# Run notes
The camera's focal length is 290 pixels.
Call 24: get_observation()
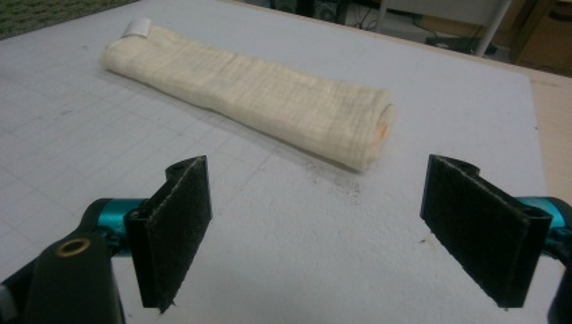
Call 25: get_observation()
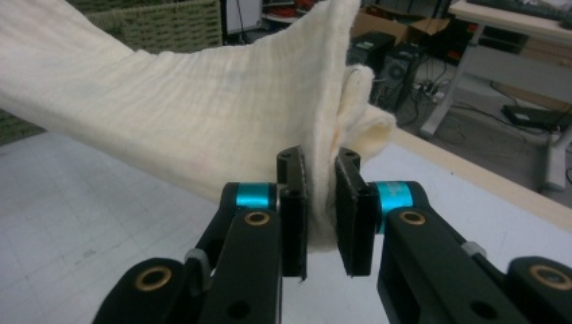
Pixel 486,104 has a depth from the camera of 1.973 m.
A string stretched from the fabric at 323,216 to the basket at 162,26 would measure 0.406 m.
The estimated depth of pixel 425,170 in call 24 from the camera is 0.228 m.
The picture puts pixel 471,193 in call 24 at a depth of 0.080 m.
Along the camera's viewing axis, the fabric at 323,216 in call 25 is 0.098 m out.
